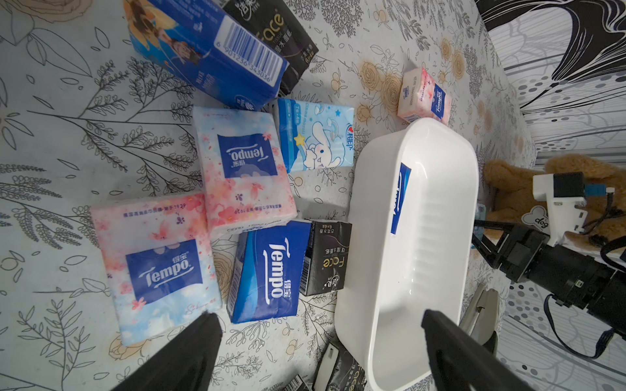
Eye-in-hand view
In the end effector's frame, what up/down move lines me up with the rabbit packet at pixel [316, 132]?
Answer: Up by 52mm.
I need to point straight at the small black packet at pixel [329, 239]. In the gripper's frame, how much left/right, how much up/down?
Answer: Right by 11mm; down by 33mm.
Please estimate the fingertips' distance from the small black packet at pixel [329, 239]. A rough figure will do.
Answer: Approx. 103mm.
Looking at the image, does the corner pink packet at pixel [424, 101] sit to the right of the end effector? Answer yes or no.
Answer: Yes.
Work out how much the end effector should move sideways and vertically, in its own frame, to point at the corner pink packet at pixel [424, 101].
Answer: Right by 125mm; up by 66mm.
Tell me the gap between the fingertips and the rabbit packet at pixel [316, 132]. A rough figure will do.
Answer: Approx. 127mm.
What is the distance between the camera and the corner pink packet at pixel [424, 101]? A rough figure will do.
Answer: Approx. 253mm.
